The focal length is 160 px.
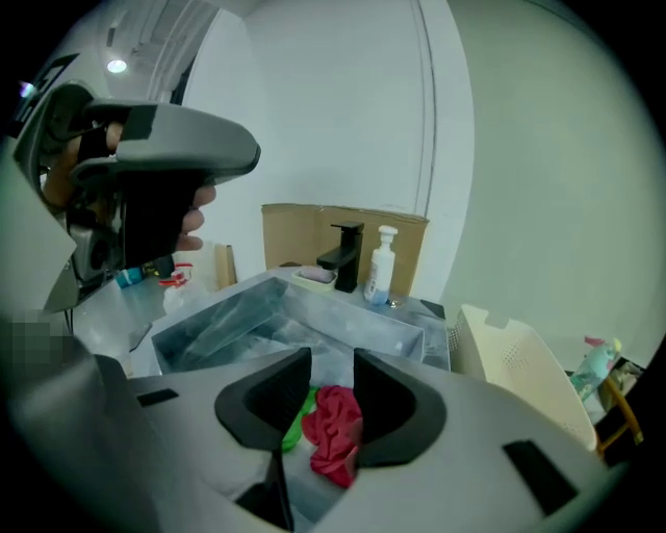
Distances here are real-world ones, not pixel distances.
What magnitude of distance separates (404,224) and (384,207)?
82mm

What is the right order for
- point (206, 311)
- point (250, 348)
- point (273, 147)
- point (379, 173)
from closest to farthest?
point (206, 311), point (250, 348), point (379, 173), point (273, 147)

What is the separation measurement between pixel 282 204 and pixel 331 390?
59.2 cm

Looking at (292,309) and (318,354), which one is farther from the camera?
(292,309)

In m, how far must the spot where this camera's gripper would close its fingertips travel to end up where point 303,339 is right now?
0.33

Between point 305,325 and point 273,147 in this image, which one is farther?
point 273,147

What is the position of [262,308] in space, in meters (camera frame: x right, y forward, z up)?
(-0.209, 0.433, -0.116)

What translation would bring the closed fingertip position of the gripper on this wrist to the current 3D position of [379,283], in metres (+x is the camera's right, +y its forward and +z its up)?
(0.100, 0.207, 0.023)

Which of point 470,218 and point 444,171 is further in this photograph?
point 470,218

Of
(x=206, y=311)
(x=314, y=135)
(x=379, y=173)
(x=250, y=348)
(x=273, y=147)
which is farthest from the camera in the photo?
(x=273, y=147)

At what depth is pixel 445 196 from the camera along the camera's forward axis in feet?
1.00

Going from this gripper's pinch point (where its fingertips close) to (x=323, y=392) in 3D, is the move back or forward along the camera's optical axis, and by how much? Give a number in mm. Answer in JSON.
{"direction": "forward", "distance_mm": 149}

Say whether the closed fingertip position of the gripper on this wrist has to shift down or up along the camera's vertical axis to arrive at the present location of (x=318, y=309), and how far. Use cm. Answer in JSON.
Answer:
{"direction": "down", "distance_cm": 5.2}

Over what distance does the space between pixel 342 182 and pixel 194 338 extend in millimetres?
561

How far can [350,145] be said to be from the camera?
15.45 inches

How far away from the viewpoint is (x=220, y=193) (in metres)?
0.78

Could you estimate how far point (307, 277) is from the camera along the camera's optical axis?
1.366ft

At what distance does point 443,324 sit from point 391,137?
1.584 ft

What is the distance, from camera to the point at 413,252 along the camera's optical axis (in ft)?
1.23

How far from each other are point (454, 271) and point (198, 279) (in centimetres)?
133.7

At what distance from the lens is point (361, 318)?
340 millimetres

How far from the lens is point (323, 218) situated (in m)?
0.48

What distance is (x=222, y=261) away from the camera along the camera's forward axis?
0.87m

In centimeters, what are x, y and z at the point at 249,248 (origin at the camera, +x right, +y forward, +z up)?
(-44.1, 75.9, 11.0)

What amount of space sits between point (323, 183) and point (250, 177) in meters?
0.41

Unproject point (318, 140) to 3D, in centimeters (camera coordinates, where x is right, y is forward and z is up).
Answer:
(-4.8, 42.7, 42.2)

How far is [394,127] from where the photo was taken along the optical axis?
32.2 cm
